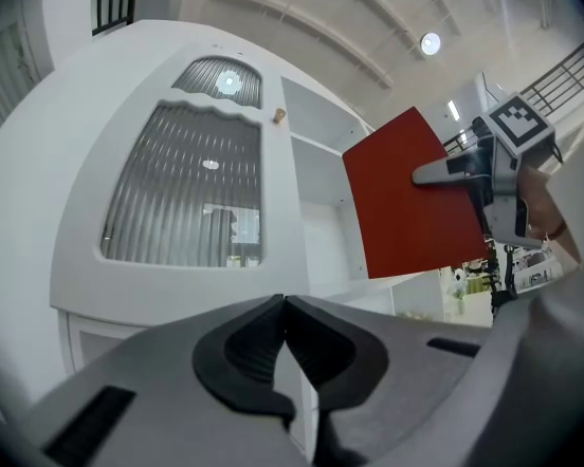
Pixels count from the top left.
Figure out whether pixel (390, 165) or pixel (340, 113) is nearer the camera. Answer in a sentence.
It's pixel (390, 165).
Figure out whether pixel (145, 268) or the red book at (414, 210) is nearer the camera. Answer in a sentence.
It's pixel (145, 268).
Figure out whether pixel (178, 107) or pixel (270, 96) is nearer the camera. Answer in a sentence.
It's pixel (178, 107).
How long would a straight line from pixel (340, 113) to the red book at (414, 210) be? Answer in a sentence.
They're about 568 millimeters apart.
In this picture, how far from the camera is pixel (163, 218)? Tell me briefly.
Depth: 145 millimeters.
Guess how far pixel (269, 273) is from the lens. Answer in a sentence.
It's roughly 180 millimeters from the lens.
